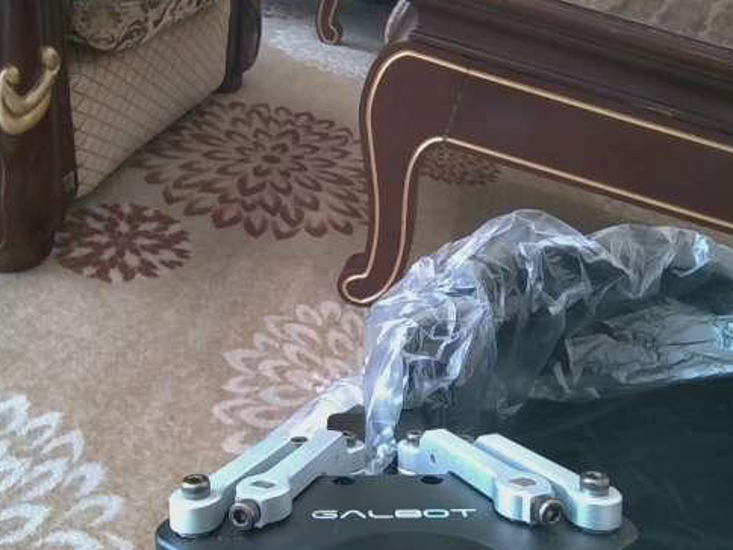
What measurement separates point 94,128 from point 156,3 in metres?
0.209

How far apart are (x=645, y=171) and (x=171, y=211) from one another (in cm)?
75.3

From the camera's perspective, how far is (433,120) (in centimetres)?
77.3

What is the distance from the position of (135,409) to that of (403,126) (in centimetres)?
49.3

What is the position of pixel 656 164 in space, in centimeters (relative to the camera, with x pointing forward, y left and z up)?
(75.0, -35.7, 13.6)

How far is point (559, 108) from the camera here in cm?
73.3

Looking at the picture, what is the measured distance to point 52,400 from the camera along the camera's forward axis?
2.265 ft

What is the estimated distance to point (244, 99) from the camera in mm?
1483

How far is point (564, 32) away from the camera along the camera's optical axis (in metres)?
0.663

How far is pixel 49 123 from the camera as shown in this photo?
765mm

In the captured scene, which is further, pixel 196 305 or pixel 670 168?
pixel 196 305

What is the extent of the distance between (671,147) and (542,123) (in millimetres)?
155

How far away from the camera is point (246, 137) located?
1.327 meters

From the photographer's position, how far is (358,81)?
1.756 meters

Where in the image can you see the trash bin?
[704, 491]

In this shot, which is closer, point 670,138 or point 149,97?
point 670,138

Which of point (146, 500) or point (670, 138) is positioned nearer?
point (146, 500)

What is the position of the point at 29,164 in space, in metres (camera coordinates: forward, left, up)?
(0.753, 0.437, 0.143)
